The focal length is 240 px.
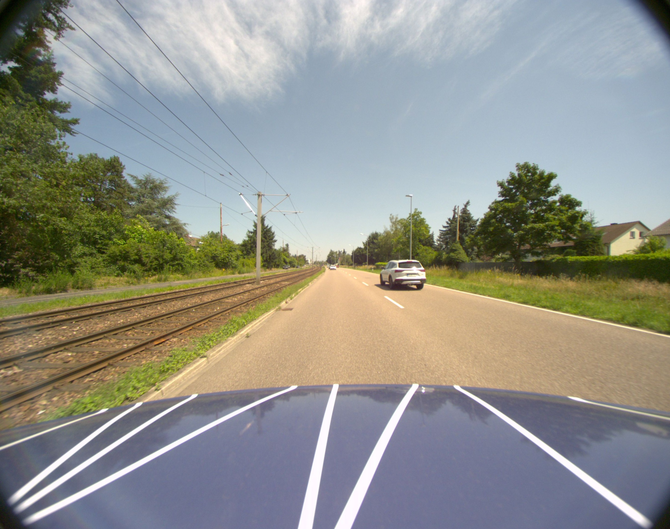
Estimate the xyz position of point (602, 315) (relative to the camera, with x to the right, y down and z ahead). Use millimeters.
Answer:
(8022, 1452, 7085)

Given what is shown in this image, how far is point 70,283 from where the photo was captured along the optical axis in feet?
46.4

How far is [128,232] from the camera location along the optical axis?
2240cm

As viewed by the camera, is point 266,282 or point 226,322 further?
point 266,282

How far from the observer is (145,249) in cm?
2217

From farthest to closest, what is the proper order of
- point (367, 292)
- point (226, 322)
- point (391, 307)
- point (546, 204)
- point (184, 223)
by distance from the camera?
point (184, 223)
point (546, 204)
point (367, 292)
point (391, 307)
point (226, 322)

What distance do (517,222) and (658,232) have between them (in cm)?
3374

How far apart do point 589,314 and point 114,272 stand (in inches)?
1102

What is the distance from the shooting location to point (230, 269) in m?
37.0

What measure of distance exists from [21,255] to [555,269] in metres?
35.8

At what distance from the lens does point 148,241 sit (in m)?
23.4

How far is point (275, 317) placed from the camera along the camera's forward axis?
781 cm

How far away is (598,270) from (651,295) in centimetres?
1030

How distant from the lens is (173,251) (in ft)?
80.4

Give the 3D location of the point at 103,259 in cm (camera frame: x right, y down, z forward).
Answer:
(-2222, -74, 2243)

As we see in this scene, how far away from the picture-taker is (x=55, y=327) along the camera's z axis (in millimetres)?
5993

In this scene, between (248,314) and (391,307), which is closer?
(248,314)

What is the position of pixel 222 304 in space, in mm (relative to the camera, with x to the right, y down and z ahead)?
(-5023, 1634, 10372)

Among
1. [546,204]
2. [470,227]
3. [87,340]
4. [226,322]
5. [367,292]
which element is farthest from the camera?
[470,227]

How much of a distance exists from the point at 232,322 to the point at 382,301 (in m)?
6.72

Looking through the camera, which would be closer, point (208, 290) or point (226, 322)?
point (226, 322)

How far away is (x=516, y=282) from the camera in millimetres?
15259

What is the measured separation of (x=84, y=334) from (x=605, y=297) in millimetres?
17526
